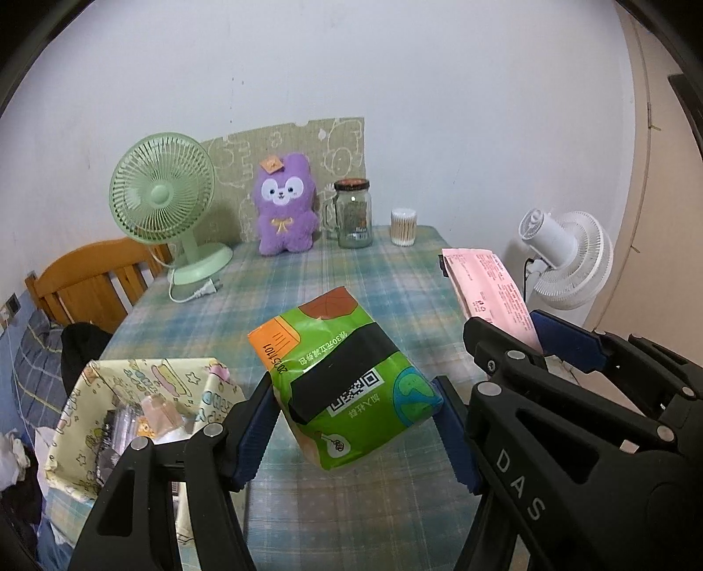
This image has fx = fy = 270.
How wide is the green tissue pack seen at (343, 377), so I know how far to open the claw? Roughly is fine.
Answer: Somewhere near 5cm.
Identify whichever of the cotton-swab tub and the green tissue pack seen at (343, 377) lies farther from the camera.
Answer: The cotton-swab tub is the more distant one.
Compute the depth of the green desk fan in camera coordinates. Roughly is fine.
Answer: About 35cm.
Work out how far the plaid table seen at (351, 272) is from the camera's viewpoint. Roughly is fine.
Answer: Somewhere near 49cm.
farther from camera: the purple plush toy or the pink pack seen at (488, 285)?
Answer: The more distant is the purple plush toy.
